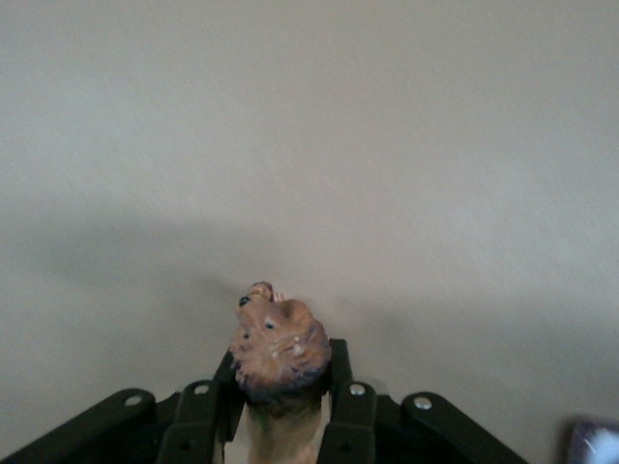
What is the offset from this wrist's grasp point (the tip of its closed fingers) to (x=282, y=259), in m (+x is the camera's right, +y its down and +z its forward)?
(-0.005, -0.050, 0.036)

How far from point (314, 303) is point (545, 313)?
0.389 feet

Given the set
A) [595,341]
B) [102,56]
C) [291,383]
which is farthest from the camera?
[102,56]

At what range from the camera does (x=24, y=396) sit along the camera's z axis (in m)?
0.210

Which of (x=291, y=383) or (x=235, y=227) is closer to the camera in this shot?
(x=291, y=383)

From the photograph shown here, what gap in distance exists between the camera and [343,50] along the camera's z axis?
0.200 meters

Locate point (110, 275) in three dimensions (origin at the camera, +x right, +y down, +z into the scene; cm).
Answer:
(-11.2, 2.2, 20.8)

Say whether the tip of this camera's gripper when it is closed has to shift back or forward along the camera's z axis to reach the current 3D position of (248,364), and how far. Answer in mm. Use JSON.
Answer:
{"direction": "back", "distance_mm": 51}

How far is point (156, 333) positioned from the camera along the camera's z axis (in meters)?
0.205

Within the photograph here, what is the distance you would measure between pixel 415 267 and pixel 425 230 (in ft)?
0.065

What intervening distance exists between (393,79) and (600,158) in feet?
0.371

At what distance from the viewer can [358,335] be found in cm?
19.7

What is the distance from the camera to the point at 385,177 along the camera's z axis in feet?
0.648

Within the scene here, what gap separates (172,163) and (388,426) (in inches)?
6.63

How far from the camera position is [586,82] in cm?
19.1

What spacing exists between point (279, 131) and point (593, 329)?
0.192 m

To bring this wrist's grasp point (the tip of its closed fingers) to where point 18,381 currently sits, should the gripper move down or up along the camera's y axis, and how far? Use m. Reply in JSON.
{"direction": "down", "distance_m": 0.020}

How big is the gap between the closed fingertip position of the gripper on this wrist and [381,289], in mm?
66

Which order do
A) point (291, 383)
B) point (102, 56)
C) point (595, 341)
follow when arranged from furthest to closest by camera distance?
point (102, 56)
point (595, 341)
point (291, 383)

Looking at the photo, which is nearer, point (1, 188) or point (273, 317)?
point (273, 317)

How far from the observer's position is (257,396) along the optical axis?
0.369ft

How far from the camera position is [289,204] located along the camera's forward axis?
20.1 cm

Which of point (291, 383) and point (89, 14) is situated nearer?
point (291, 383)

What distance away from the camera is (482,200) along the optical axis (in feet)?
0.635

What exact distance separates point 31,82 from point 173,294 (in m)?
0.147

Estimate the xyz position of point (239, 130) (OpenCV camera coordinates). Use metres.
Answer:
(-0.040, -0.058, 0.203)

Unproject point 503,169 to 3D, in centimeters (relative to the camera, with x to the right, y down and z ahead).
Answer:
(9.9, -3.4, 19.3)
